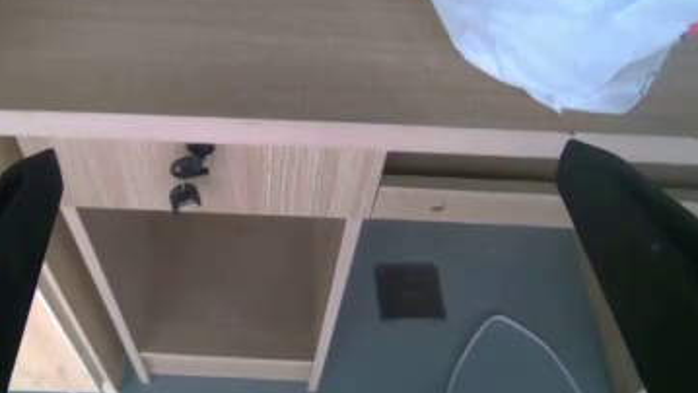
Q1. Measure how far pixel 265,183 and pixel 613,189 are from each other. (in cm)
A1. 43.1

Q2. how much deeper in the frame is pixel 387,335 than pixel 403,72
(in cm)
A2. 64.3

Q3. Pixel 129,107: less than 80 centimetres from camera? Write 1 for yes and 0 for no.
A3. 1

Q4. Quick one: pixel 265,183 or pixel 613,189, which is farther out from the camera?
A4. pixel 265,183

